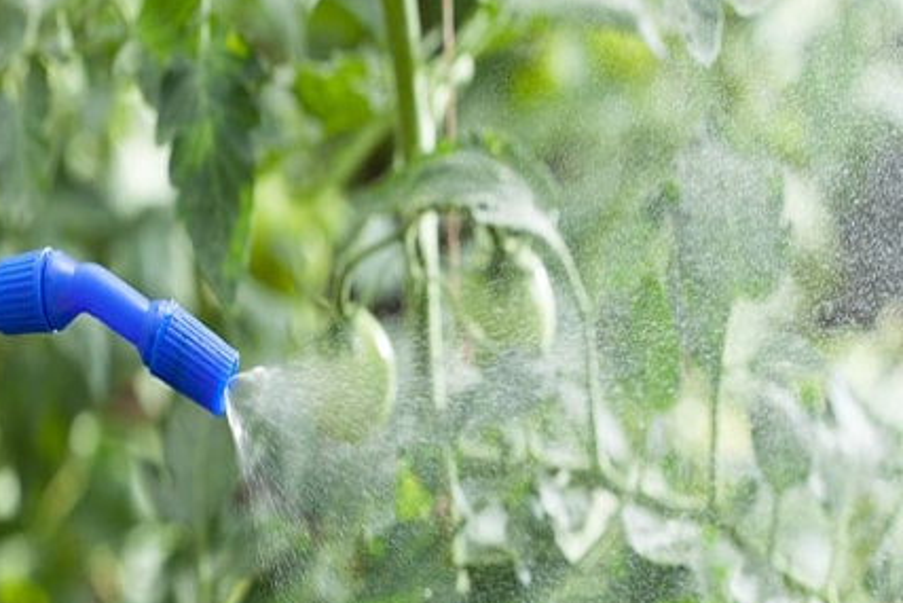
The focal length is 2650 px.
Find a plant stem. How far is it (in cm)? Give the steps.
Location: (715, 439)
Opposite edges: (711, 510), (720, 364)
Span in pixels = sqrt((720 - 711)^2 + (510 - 364)^2) = 146 px
True span: about 4.4 cm
Distance from the camera = focal length * true span / span in pixels = 2650 * 4.4 / 146 = 79.9 cm
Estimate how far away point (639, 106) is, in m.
0.833
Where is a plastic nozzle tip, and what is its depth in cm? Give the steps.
Location: (191, 358)
Opposite edges: (153, 307), (225, 413)
Span in pixels = sqrt((225 - 153)^2 + (413 - 307)^2) = 128 px
True span: about 3.8 cm
Distance from the camera = focal length * true span / span in pixels = 2650 * 3.8 / 128 = 78.7 cm
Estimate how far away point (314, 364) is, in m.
0.847
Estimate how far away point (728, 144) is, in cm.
80.1
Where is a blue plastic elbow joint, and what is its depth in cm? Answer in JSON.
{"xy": [115, 307], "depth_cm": 80.5}
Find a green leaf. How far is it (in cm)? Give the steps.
Location: (212, 155)
Opposite edges: (206, 49), (227, 301)
Span in pixels = sqrt((227 - 206)^2 + (301 - 49)^2) = 253 px
True span: about 8.9 cm
Distance from the camera = focal length * true span / span in pixels = 2650 * 8.9 / 253 = 93.2 cm
